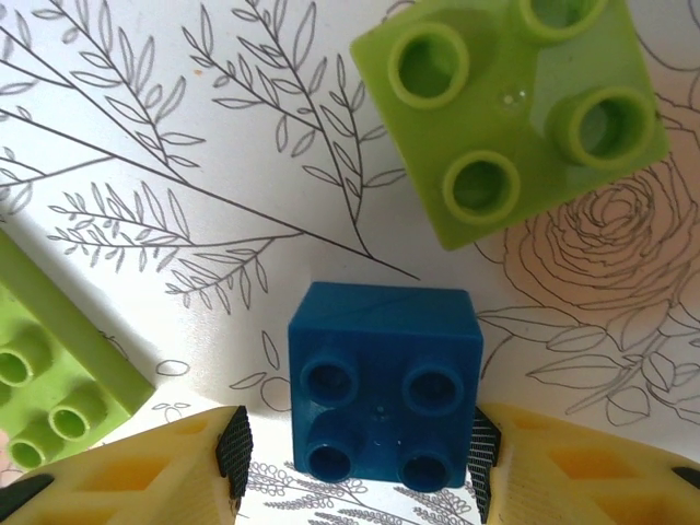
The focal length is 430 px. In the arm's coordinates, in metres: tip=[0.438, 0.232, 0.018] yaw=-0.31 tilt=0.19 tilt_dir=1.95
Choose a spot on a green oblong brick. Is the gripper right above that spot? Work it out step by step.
Green oblong brick: pixel (49, 377)
Where the gripper would land: (358, 424)
Offset right in the image ≈ -0.066 m
Offset up in the image ≈ 0.012 m
Image right, in the arm's axes = (cos(yaw), sin(yaw)) = (cos(-0.31), sin(-0.31)) = (0.952, -0.305)
Image up, in the arm's axes = (-sin(yaw), cos(yaw)) = (0.305, 0.952)
Move = offset right × image right + offset up × image up = -0.066 × (0.952, -0.305) + 0.012 × (0.305, 0.952) = (-0.059, 0.032) m
Goal = tip + move = (0.438, 0.232) + (-0.059, 0.032) = (0.379, 0.264) m
Distance to move = √((-0.059)² + 0.032²) = 0.067 m
Lined up (within 0.02 m)? 0.067 ≥ 0.02, so no
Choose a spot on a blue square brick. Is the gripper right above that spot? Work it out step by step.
Blue square brick: pixel (383, 395)
Where the gripper would land: (358, 424)
Offset right in the image ≈ 0.006 m
Offset up in the image ≈ 0.020 m
Image right, in the arm's axes = (cos(yaw), sin(yaw)) = (cos(-0.31), sin(-0.31)) = (0.952, -0.305)
Image up, in the arm's axes = (-sin(yaw), cos(yaw)) = (0.305, 0.952)
Move = offset right × image right + offset up × image up = 0.006 × (0.952, -0.305) + 0.020 × (0.305, 0.952) = (0.012, 0.017) m
Goal = tip + move = (0.438, 0.232) + (0.012, 0.017) = (0.450, 0.249) m
Distance to move = √(0.012² + 0.017²) = 0.021 m
Lined up (within 0.02 m)? 0.021 ≥ 0.02, so no
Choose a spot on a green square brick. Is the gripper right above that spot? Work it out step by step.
Green square brick: pixel (509, 109)
Where the gripper would land: (358, 424)
Offset right in the image ≈ 0.023 m
Offset up in the image ≈ 0.064 m
Image right, in the arm's axes = (cos(yaw), sin(yaw)) = (cos(-0.31), sin(-0.31)) = (0.952, -0.305)
Image up, in the arm's axes = (-sin(yaw), cos(yaw)) = (0.305, 0.952)
Move = offset right × image right + offset up × image up = 0.023 × (0.952, -0.305) + 0.064 × (0.305, 0.952) = (0.041, 0.054) m
Goal = tip + move = (0.438, 0.232) + (0.041, 0.054) = (0.479, 0.286) m
Distance to move = √(0.041² + 0.054²) = 0.068 m
Lined up (within 0.02 m)? 0.068 ≥ 0.02, so no
